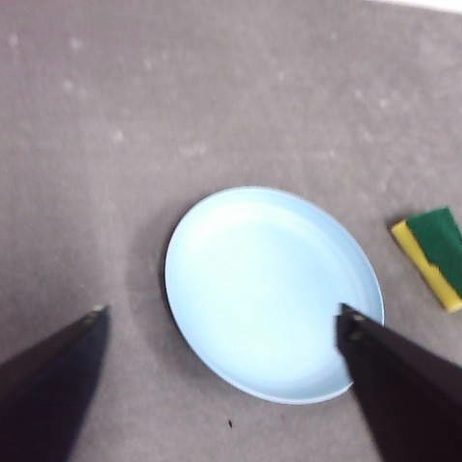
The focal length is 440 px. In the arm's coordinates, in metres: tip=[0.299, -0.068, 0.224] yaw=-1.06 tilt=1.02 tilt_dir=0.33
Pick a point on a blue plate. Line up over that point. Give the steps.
Blue plate: at (262, 267)
Where the gripper would land: (137, 452)
Offset right in the picture ≈ 0.098 m
Offset up in the picture ≈ 0.161 m
Picture right, in the arm's axes = (cos(yaw), sin(yaw)) = (cos(-1.06), sin(-1.06)) = (0.489, -0.872)
Picture up, in the arm's axes = (-sin(yaw), cos(yaw)) = (0.872, 0.489)
Move = offset right × picture right + offset up × picture up = 0.098 × (0.489, -0.872) + 0.161 × (0.872, 0.489) = (0.188, -0.007) m
Target = tip + move = (0.299, -0.068) + (0.188, -0.007) = (0.487, -0.075) m
Distance to move = √(0.188² + (-0.007)²) = 0.188 m
Lined up to begin with (within 0.02 m)? 0.188 ≥ 0.02, so no
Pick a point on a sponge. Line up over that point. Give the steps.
Sponge: at (457, 274)
Where the gripper would land: (137, 452)
Offset right in the picture ≈ 0.305 m
Offset up in the picture ≈ 0.173 m
Picture right, in the arm's axes = (cos(yaw), sin(yaw)) = (cos(-1.06), sin(-1.06)) = (0.489, -0.872)
Picture up, in the arm's axes = (-sin(yaw), cos(yaw)) = (0.872, 0.489)
Move = offset right × picture right + offset up × picture up = 0.305 × (0.489, -0.872) + 0.173 × (0.872, 0.489) = (0.300, -0.181) m
Target = tip + move = (0.299, -0.068) + (0.300, -0.181) = (0.599, -0.249) m
Distance to move = √(0.300² + (-0.181)²) = 0.350 m
Lined up to begin with (within 0.02 m)? 0.350 ≥ 0.02, so no
